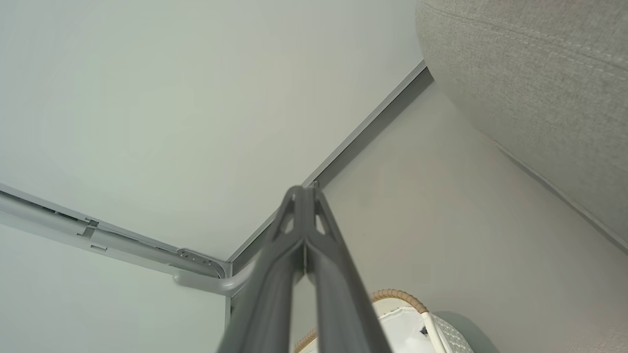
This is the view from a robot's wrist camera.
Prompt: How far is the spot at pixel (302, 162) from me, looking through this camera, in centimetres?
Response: 80

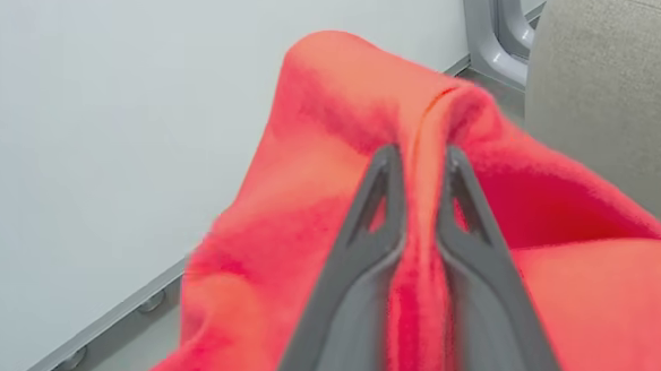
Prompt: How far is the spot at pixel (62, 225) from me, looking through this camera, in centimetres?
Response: 56

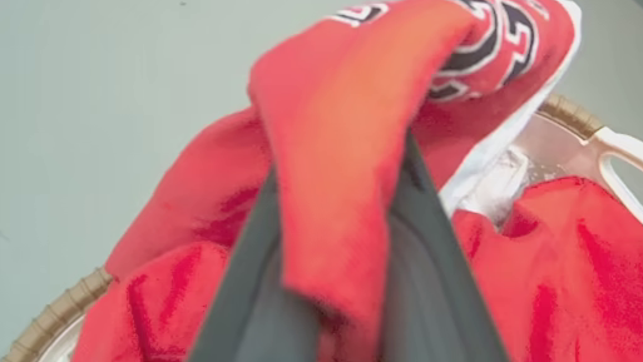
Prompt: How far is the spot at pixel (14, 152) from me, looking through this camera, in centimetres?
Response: 43

